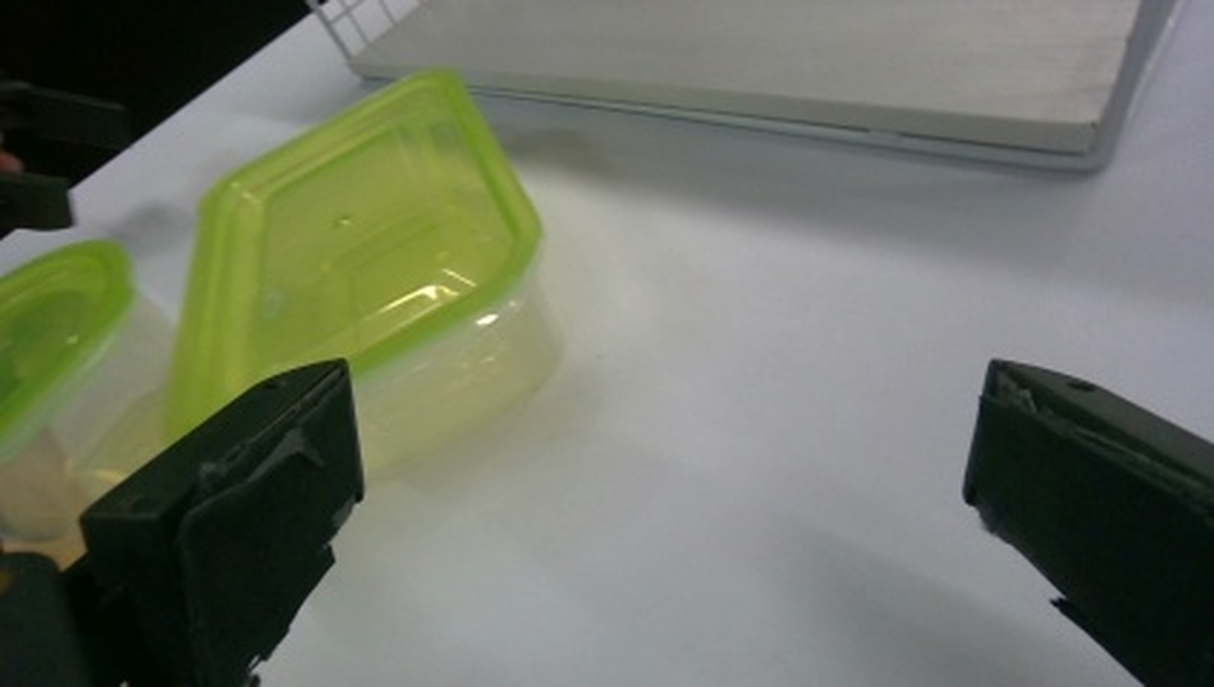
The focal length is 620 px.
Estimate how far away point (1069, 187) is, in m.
0.171
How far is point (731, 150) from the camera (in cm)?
22.9
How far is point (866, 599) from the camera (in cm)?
12.6
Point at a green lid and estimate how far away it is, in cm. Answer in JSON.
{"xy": [367, 233], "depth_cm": 24.8}
